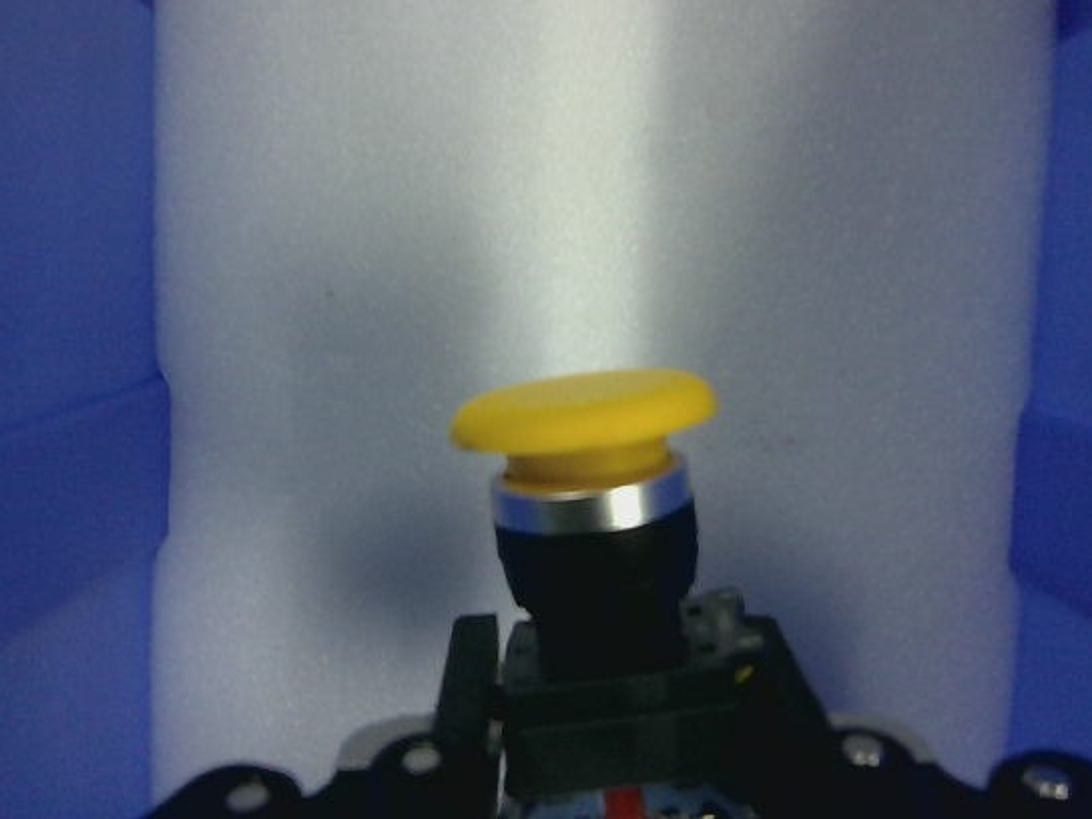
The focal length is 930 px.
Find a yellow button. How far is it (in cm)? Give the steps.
Pixel: (579, 428)
Edge pixels: (454, 441), (704, 421)
Size in the image = √((704 - 454)² + (441 - 421)²) = 251 px
Actual size ≈ 3.9 cm
Depth = focal length · actual size / size in the image = 930 · 3.9 / 251 = 14.5 cm
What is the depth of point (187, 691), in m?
0.189
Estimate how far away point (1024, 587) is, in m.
0.186
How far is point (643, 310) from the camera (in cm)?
18.5
